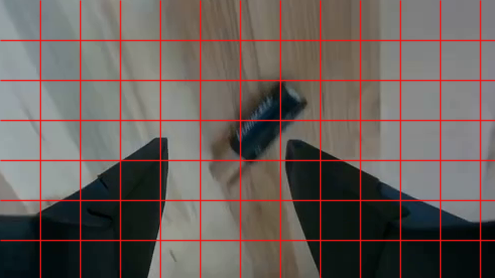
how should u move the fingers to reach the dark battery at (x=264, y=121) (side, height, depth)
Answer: right: 0.02 meters, then up: 0.00 meters, then forward: 0.02 meters
